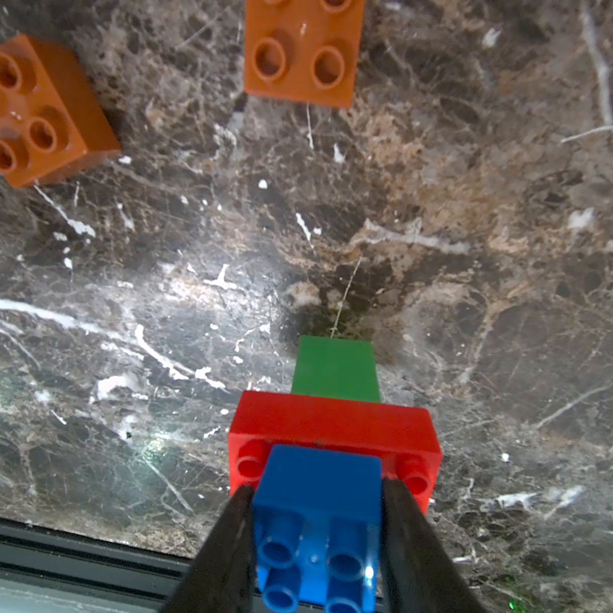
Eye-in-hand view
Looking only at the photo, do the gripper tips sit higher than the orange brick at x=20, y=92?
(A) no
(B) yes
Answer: (A) no
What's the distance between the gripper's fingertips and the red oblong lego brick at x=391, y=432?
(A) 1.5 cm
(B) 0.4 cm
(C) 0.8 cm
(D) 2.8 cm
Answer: (D) 2.8 cm
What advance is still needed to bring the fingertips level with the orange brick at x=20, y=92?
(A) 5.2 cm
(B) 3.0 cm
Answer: (A) 5.2 cm
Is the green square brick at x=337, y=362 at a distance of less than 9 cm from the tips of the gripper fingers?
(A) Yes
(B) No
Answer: (A) Yes
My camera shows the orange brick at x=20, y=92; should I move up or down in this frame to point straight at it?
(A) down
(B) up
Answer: (B) up
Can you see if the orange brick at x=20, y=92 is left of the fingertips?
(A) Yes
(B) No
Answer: (A) Yes
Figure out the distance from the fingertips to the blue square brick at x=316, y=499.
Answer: 1.2 cm
